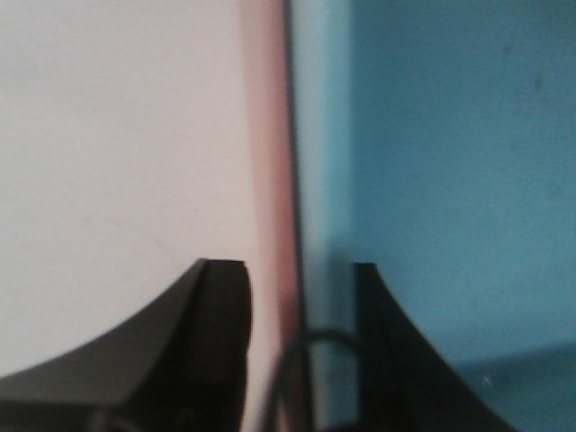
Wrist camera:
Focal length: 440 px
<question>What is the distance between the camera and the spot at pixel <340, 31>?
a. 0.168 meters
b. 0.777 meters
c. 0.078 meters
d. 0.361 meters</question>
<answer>a</answer>
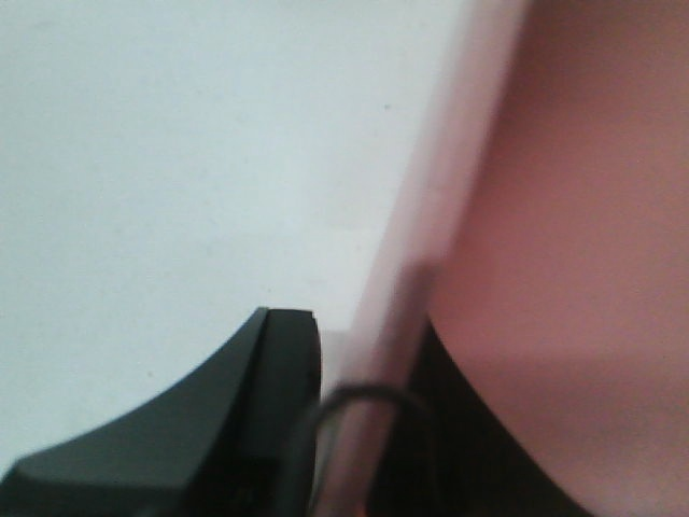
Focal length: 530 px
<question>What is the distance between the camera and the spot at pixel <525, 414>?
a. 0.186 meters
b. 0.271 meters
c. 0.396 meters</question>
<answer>a</answer>
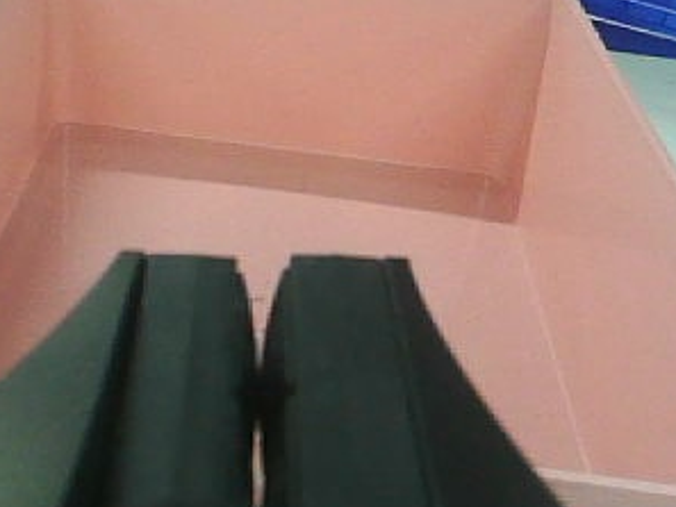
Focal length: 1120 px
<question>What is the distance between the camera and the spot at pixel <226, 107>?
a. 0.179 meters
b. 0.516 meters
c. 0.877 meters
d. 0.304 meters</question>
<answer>b</answer>
